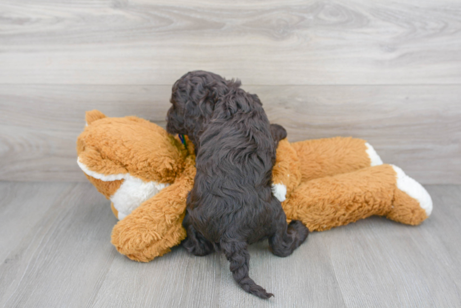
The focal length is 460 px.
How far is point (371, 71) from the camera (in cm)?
91.8
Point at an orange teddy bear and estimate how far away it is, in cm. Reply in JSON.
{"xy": [297, 183], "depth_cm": 82.9}
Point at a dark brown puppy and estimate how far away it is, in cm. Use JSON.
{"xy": [230, 172], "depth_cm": 71.4}
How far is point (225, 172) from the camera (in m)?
0.71
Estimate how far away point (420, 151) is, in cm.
98.4
